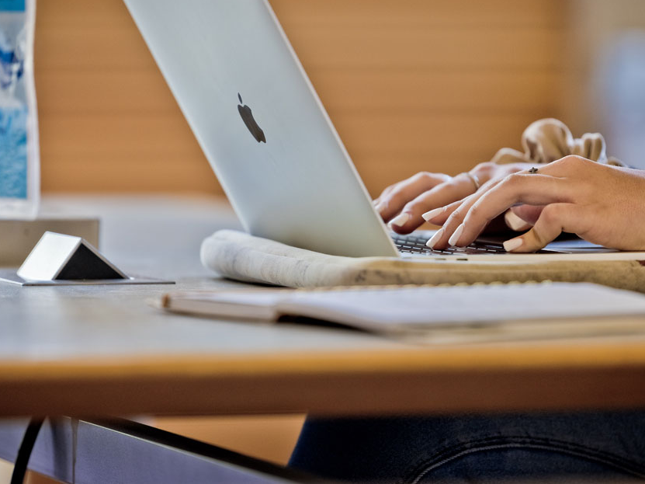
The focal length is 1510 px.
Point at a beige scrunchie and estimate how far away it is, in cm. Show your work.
Pixel: (554, 145)
Edges: (494, 154), (623, 162)
Size in pixels = sqrt((623 - 494)^2 + (162 - 154)^2) = 129 px
Physical size: about 10.6 cm
Depth = focal length * physical size / size in pixels = 1510 * 10.6 / 129 = 124.1 cm
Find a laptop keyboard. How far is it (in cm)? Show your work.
Pixel: (421, 248)
Edges: (395, 243), (505, 251)
Size in pixels = sqrt((505 - 395)^2 + (251 - 243)^2) = 110 px
Physical size: about 7.9 cm
Depth = focal length * physical size / size in pixels = 1510 * 7.9 / 110 = 108.4 cm
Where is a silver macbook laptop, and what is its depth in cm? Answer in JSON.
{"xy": [279, 123], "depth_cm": 93.9}
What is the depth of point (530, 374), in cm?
69.4
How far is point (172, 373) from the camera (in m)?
0.676
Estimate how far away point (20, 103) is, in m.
1.155
